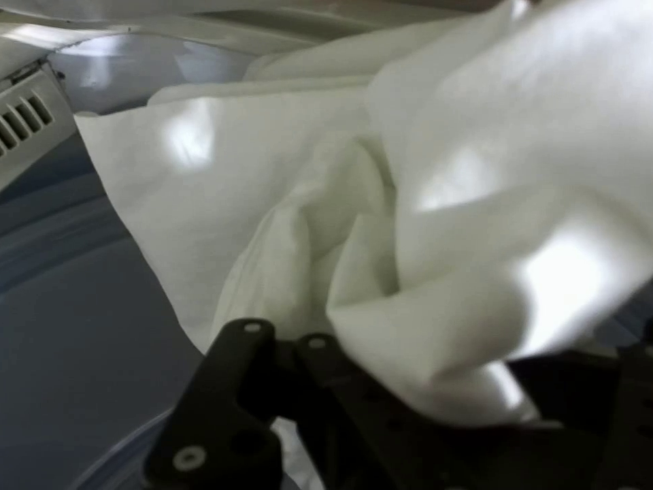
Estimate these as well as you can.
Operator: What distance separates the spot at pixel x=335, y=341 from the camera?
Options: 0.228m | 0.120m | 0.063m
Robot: 0.120m
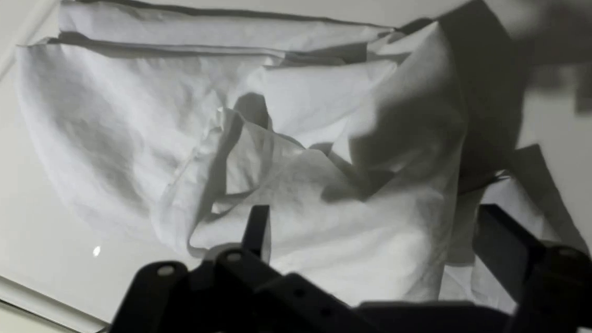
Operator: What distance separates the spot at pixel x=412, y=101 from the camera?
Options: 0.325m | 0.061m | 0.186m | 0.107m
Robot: 0.186m
